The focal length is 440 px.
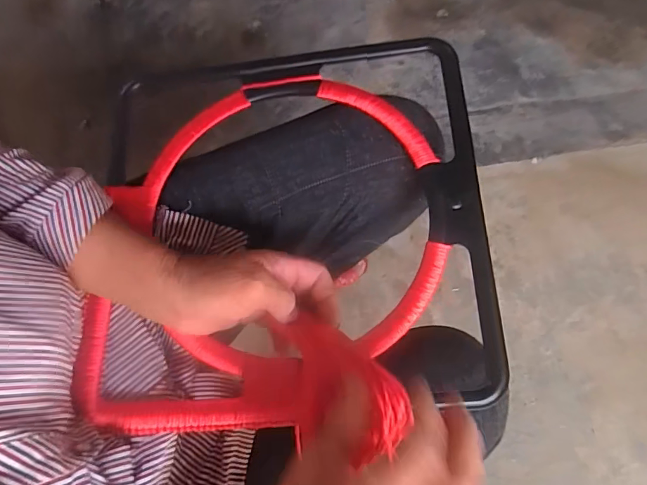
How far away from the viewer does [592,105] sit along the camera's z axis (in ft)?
3.386

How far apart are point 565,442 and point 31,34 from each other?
53.59 inches

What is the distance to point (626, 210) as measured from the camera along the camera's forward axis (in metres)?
0.886

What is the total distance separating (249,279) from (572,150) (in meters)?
0.875

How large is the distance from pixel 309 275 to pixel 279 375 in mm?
82

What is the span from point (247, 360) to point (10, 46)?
3.397ft

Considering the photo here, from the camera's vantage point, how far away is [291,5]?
43.31 inches

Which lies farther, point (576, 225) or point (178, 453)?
point (576, 225)

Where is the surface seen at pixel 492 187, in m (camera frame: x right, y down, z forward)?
(0.333, -0.109, 0.890)

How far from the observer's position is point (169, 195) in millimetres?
386

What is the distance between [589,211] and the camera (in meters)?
0.886

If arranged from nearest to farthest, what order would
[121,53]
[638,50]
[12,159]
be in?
[12,159] < [121,53] < [638,50]

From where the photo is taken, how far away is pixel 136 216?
15.03 inches

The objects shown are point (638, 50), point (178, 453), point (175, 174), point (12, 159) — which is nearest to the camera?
point (12, 159)

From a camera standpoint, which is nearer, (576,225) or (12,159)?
(12,159)

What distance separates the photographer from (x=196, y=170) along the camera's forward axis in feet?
1.291

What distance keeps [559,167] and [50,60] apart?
1.130m

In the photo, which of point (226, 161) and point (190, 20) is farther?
point (190, 20)

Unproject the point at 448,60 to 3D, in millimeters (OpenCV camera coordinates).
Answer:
(112, -164, 403)

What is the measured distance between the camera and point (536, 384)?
0.780 m

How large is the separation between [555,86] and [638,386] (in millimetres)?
674

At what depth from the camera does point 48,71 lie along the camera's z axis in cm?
97.1

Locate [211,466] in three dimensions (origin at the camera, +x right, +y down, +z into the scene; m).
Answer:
(-0.091, 0.180, 0.352)
